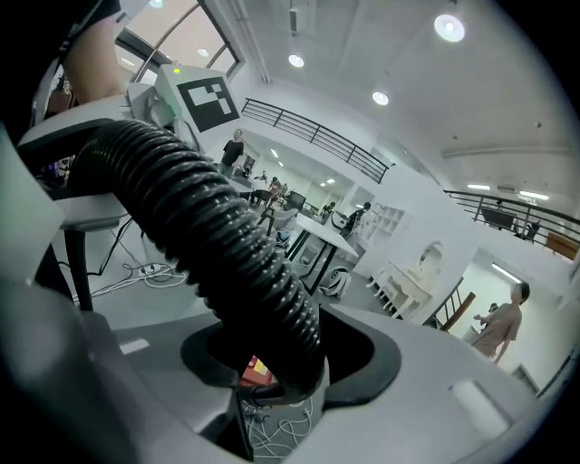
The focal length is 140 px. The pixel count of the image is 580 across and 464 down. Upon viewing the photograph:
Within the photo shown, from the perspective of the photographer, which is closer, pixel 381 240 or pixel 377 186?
pixel 381 240

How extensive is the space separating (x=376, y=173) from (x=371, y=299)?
4.561 m

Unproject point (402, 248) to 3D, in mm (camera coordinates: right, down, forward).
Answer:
(2487, 310, 2528)

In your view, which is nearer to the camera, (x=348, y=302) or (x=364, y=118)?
(x=348, y=302)

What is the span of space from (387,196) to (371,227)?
3.801 feet

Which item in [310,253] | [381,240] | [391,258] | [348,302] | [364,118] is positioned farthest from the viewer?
[364,118]

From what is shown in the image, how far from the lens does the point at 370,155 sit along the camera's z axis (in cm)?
416.2

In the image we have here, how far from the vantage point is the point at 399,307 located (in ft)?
6.534

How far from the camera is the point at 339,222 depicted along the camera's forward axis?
4272 mm

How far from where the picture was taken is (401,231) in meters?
2.714

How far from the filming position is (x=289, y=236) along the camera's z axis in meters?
2.737

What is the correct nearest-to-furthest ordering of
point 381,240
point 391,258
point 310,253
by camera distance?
point 310,253
point 391,258
point 381,240

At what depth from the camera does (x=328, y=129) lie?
4.084 m

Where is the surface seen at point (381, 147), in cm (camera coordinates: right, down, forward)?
(357.7, -344.6, 428.3)

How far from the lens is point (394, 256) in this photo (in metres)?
2.650

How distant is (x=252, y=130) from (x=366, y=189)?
4.830 m

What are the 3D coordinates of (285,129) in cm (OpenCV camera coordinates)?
(-15.3, -383.9, 426.9)

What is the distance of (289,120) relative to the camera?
163.01 inches

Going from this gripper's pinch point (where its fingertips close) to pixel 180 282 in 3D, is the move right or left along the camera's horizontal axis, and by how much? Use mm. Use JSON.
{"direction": "left", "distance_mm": 881}

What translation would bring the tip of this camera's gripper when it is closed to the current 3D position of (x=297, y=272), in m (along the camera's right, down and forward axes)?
(0.117, 0.497, 1.856)

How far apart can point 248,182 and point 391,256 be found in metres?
3.340

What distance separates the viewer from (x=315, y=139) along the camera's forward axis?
4.280 meters

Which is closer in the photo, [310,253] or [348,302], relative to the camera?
[348,302]

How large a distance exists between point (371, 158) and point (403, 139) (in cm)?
175.7

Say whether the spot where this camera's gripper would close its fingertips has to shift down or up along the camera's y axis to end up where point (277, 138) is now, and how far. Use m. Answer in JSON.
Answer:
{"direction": "up", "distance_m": 3.561}

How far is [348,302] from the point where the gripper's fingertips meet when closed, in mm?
2171

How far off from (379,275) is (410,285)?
815 mm
